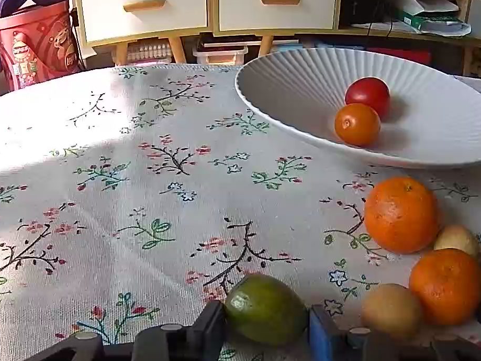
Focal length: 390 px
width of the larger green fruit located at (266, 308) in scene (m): 0.033
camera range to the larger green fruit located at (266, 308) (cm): 14.3
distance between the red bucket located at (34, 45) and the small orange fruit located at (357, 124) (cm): 108.5
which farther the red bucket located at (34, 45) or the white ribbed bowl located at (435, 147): red bucket
